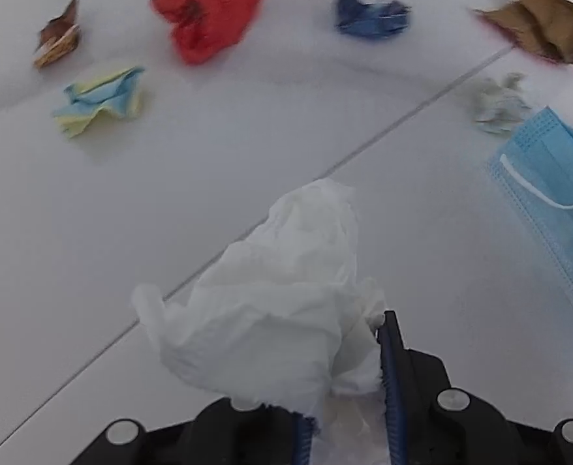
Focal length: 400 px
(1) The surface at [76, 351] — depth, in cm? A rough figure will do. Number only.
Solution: 19
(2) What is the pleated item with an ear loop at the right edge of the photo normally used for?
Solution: It is worn over the nose and mouth to help block germs and dust.
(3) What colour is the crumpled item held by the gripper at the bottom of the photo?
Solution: The crumpled item in the gripper is white.
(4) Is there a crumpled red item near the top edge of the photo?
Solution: Yes, there is.
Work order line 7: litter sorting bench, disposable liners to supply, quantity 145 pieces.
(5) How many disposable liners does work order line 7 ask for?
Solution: 145 pieces
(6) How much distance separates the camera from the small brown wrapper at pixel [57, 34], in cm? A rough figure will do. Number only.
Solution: 26
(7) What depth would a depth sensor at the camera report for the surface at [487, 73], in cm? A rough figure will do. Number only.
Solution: 23
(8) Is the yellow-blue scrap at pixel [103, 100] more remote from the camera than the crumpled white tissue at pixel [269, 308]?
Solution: Yes.
